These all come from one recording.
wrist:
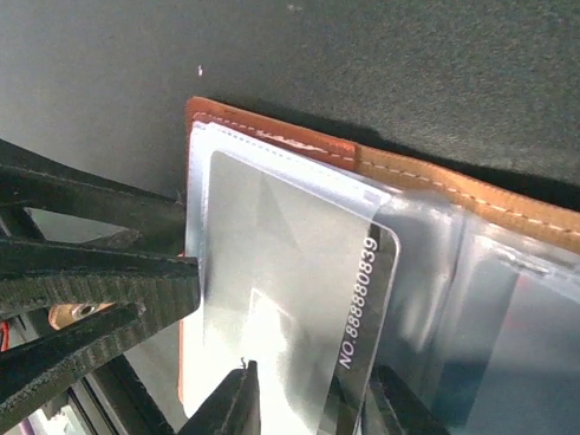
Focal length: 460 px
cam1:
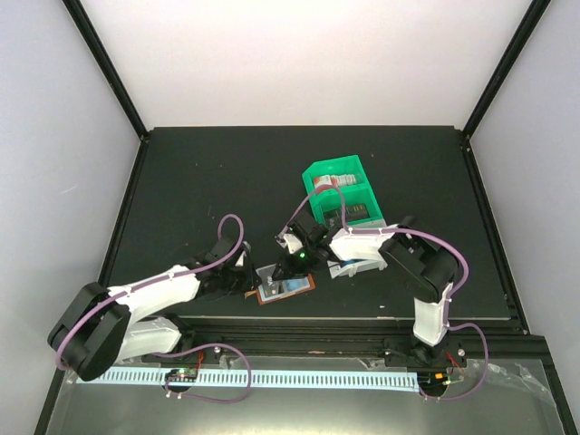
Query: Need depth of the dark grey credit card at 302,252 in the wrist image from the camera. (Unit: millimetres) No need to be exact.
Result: The distance from the camera to the dark grey credit card at 302,252 in the wrist image is 90 millimeters.
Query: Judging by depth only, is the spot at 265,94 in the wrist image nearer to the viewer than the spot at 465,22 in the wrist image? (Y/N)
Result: N
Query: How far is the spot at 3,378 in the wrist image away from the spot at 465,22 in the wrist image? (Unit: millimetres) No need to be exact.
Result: The Euclidean distance from the spot at 3,378 in the wrist image to the spot at 465,22 in the wrist image measures 123 millimeters.
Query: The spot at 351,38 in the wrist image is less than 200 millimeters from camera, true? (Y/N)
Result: Y
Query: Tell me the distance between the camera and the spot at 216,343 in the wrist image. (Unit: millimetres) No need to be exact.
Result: Measured from the camera, the spot at 216,343 in the wrist image is 121 millimeters away.
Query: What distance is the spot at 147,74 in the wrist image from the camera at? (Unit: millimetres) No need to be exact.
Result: The scene depth at the spot at 147,74 in the wrist image is 138 millimeters.
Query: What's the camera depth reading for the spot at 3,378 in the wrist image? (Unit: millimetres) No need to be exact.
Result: The spot at 3,378 in the wrist image has a depth from the camera of 109 millimeters.
